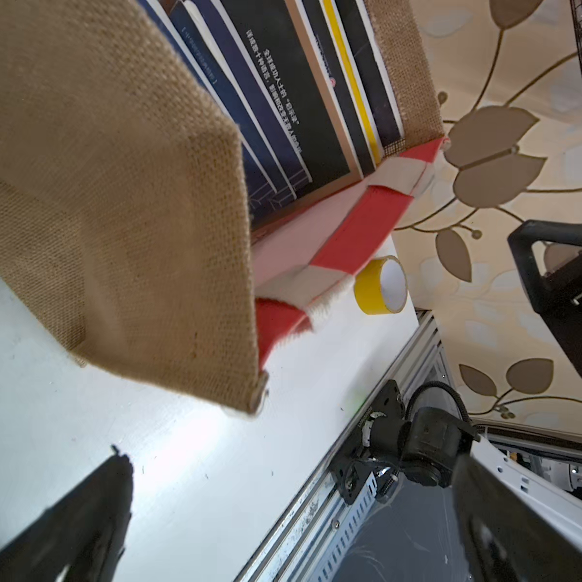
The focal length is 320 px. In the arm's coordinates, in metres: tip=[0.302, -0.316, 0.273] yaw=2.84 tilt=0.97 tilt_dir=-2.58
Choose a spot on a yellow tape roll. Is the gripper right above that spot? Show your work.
Yellow tape roll: pixel (380, 285)
Where the gripper would land: (87, 403)
Offset right in the picture ≈ 0.364 m
Offset up in the picture ≈ 0.138 m
Picture right, in the arm's axes = (cos(yaw), sin(yaw)) = (cos(2.84), sin(2.84)) = (-0.955, 0.297)
Picture up, in the arm's axes = (-sin(yaw), cos(yaw)) = (-0.297, -0.955)
Move = offset right · picture right + offset up · picture up = 0.364 · (-0.955, 0.297) + 0.138 · (-0.297, -0.955) = (-0.389, -0.024) m
Goal = tip + move = (0.302, -0.316) + (-0.389, -0.024) = (-0.087, -0.340) m
Length of the move = √((-0.389)² + (-0.024)²) = 0.390 m
Lined up (within 0.02 m)? 0.390 ≥ 0.02, so no
